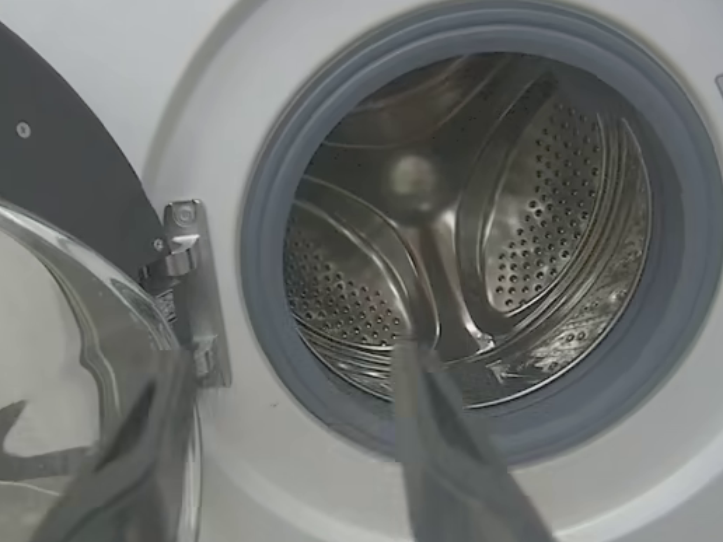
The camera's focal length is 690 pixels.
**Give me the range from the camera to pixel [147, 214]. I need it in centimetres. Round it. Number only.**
41

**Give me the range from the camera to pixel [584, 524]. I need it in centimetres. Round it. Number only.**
55

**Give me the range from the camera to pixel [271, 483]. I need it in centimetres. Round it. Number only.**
53

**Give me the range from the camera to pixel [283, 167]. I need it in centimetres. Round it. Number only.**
47

